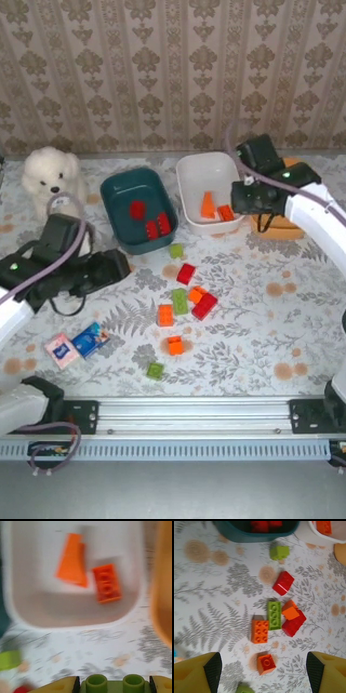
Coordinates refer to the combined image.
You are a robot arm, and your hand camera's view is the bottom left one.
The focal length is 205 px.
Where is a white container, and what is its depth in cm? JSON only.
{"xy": [74, 615], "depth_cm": 29.0}
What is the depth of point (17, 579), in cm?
25.4
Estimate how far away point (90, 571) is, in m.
0.296
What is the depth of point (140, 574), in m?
0.226
